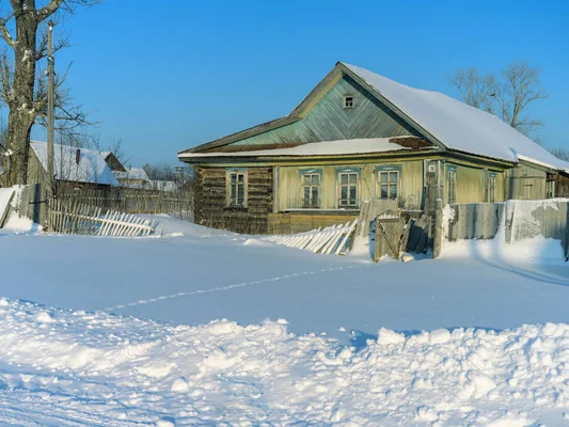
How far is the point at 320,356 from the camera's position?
229 inches

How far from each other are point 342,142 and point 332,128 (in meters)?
0.89

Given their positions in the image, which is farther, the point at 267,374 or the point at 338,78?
the point at 338,78

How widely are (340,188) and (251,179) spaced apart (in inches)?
138

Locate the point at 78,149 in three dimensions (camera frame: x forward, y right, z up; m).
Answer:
(48.49, -15.92, 4.91)

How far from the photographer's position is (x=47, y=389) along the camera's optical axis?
537 cm

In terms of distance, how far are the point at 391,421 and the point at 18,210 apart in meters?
19.3

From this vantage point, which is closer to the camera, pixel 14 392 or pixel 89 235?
pixel 14 392

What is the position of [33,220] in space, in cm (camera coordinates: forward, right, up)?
(2061, -823, -23)

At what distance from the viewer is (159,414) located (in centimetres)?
476

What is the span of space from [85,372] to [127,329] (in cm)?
124

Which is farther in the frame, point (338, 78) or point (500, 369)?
point (338, 78)

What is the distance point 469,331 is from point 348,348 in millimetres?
1176

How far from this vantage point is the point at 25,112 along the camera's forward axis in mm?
23390

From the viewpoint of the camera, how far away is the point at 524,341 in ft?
18.3

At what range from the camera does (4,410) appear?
15.7ft

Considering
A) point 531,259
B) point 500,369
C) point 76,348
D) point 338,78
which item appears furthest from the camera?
point 338,78

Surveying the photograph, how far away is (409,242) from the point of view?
55.2 feet

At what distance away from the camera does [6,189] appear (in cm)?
2173

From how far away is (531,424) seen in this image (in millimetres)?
4492

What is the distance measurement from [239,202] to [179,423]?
1934cm

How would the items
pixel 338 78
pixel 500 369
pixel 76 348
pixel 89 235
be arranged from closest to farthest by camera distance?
pixel 500 369
pixel 76 348
pixel 89 235
pixel 338 78

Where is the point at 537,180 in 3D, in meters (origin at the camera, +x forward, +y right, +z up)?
(25.39, 10.32, 1.33)
